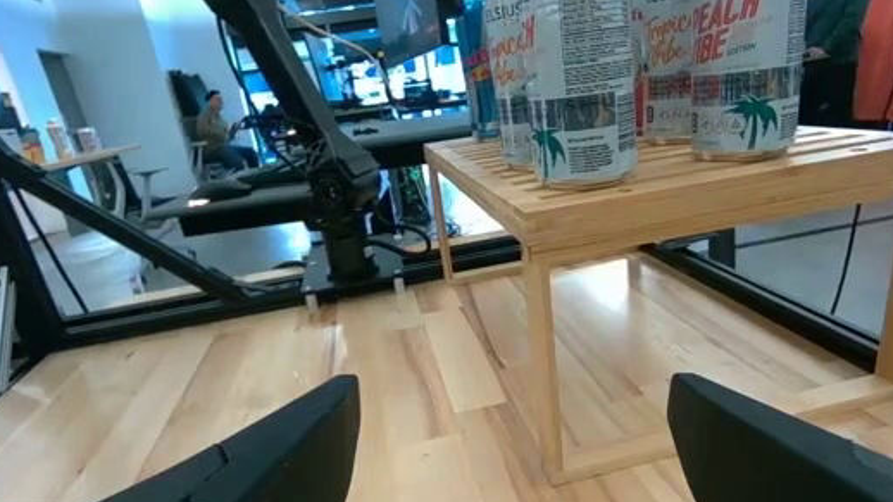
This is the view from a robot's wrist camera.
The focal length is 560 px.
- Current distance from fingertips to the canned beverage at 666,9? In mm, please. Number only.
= 355
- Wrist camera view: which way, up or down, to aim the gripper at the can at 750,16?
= up
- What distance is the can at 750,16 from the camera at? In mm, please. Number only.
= 284
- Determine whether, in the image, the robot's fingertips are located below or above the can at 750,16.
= below
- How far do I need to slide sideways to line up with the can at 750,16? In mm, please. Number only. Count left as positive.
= -135
